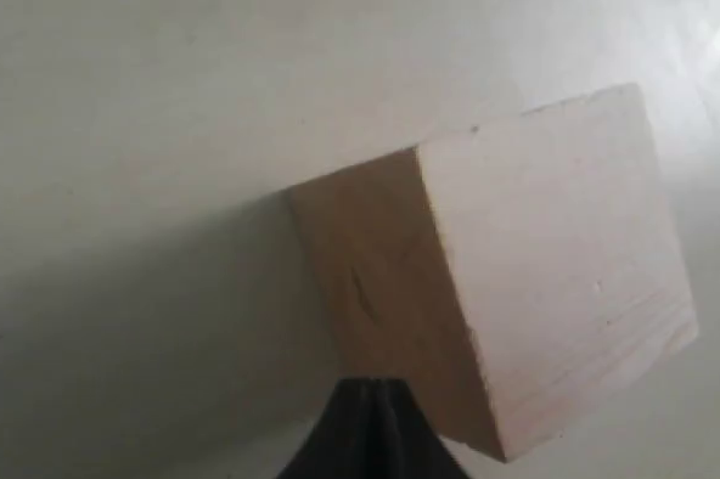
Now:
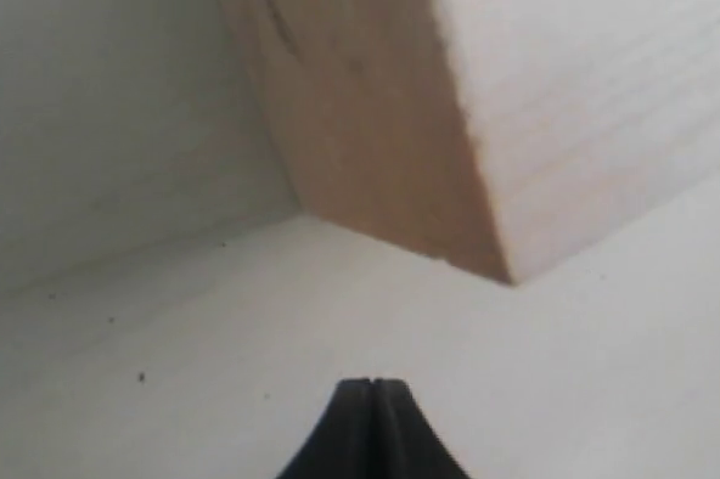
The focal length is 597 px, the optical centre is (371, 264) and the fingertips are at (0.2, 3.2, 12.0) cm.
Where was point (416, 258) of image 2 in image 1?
[449, 441]
